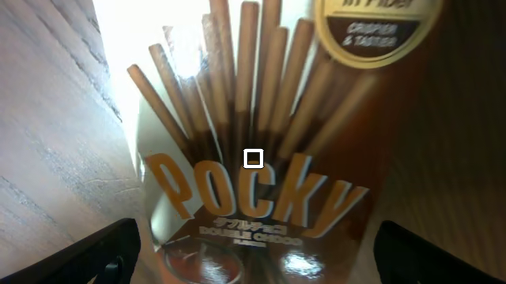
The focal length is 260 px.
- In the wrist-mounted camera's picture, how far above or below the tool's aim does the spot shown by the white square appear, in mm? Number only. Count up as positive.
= 37
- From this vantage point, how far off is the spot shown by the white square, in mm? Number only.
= 71
